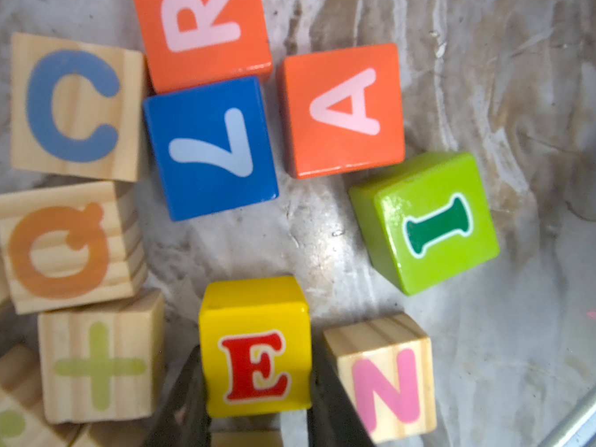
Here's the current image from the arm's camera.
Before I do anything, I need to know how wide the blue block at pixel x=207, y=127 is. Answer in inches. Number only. 1.1
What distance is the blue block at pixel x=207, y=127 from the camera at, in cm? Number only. 7.5
